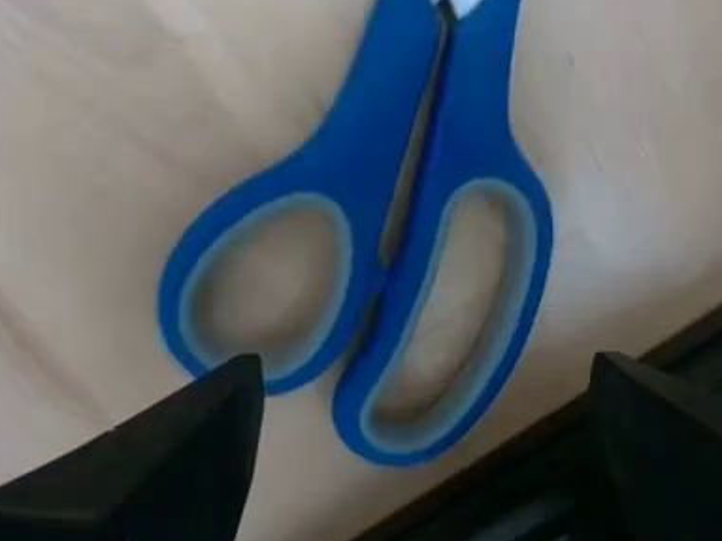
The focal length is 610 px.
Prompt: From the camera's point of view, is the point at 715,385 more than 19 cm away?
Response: no

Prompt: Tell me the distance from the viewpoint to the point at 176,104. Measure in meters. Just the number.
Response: 0.119

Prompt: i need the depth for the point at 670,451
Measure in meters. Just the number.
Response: 0.082

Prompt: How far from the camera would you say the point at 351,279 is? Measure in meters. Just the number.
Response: 0.125

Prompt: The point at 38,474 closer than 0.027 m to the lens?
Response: no

